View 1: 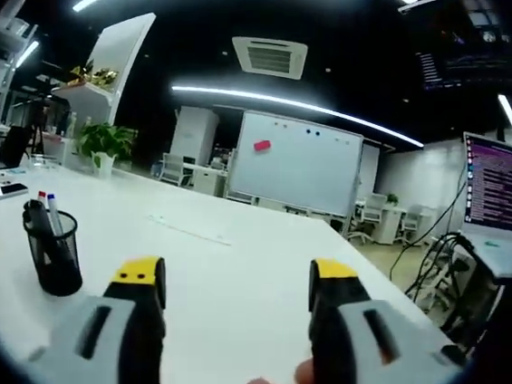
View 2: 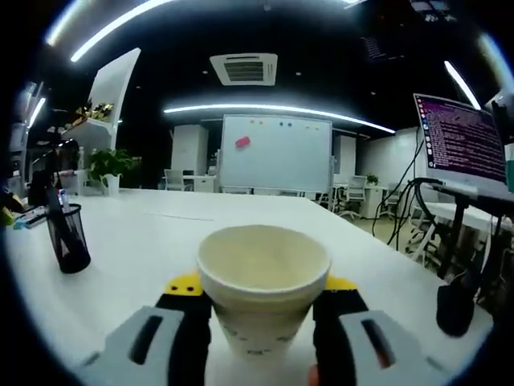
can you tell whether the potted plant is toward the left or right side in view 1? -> Left.
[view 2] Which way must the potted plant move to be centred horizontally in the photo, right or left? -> Left.
